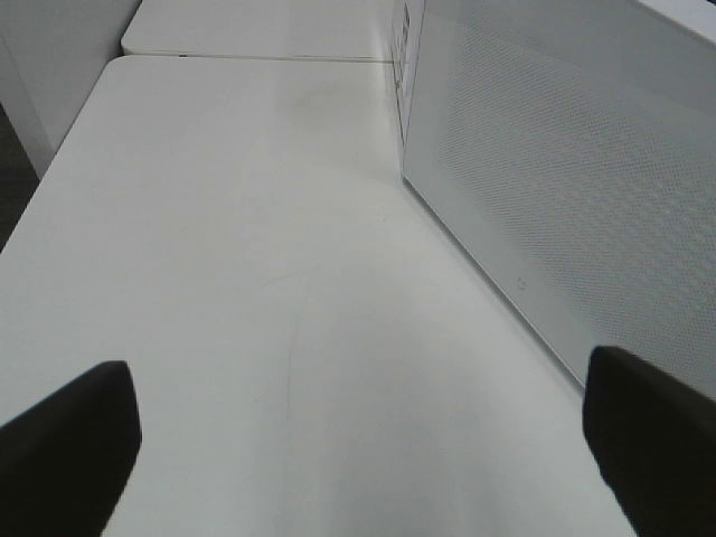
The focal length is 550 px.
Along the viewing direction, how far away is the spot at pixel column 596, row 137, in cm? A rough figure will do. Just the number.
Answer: 31
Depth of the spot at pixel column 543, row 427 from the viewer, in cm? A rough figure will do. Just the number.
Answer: 38
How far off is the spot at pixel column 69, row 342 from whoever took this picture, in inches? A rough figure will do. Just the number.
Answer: 16
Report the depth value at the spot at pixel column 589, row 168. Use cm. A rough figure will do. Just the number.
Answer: 32
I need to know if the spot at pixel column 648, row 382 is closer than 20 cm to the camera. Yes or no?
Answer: Yes.
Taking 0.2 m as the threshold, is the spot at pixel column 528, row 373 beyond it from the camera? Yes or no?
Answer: Yes.
